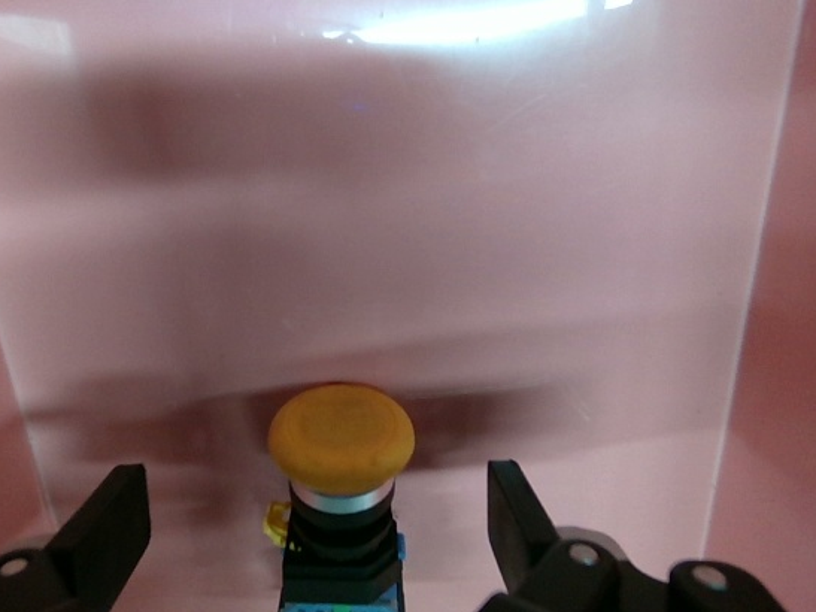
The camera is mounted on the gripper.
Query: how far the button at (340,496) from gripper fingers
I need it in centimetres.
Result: 1.5
